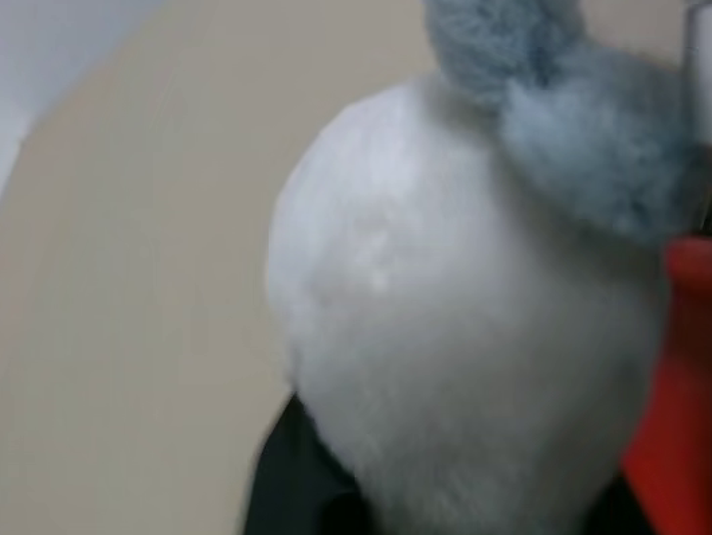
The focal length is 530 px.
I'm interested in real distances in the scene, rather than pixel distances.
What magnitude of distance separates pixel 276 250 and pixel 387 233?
2.2 cm

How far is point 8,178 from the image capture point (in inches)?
25.62

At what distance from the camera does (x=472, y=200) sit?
0.06 m

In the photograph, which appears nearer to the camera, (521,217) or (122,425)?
(521,217)

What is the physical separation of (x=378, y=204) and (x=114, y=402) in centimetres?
25.7

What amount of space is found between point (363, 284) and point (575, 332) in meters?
0.03

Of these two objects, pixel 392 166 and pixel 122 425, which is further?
pixel 122 425

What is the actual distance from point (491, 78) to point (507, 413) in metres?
0.04

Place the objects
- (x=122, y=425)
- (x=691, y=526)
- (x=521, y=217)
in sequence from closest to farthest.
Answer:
(x=521, y=217) → (x=691, y=526) → (x=122, y=425)

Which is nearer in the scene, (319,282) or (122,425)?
(319,282)

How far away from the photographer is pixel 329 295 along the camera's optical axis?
0.07 m

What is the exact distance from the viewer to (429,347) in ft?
0.20

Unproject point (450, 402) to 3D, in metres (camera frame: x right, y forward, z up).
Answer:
(0.011, 0.061, -0.016)

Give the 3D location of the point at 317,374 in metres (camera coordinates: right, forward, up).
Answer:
(-0.005, 0.070, -0.014)

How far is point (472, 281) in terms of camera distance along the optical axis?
0.06 meters

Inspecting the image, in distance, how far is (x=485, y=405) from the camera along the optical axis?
6.0 cm

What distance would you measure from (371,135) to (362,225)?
0.01 meters

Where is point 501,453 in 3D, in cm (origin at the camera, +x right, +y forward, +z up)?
(1.7, 6.1, -2.2)

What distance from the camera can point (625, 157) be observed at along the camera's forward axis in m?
0.05

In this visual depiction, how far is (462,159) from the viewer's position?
0.07 m

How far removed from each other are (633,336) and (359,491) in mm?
38

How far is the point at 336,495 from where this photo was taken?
64 mm

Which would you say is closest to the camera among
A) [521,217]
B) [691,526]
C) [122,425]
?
[521,217]
